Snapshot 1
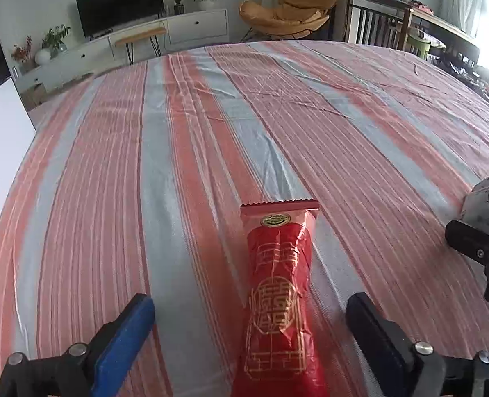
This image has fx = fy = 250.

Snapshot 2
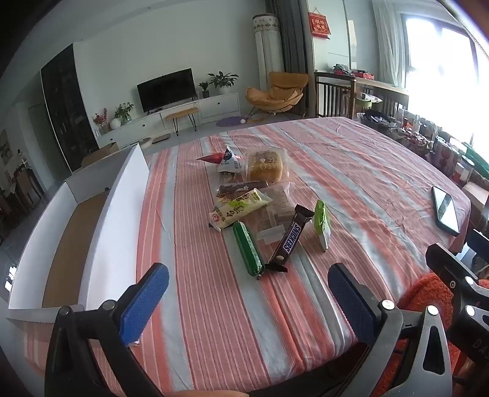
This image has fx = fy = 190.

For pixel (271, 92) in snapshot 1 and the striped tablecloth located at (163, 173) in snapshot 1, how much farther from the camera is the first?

8.3 cm

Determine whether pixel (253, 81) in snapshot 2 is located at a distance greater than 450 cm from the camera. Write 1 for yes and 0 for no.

0

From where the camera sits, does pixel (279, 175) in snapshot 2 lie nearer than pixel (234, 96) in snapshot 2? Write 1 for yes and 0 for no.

1

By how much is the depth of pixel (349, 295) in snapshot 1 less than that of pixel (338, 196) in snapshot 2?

22.1 cm

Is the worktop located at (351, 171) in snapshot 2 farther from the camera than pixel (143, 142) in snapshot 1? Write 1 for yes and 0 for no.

1

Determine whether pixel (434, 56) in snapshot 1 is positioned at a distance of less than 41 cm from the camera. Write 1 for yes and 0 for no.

0

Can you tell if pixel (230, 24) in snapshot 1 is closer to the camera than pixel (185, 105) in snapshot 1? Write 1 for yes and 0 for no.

0

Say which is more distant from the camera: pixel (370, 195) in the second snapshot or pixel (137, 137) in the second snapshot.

pixel (137, 137) in the second snapshot

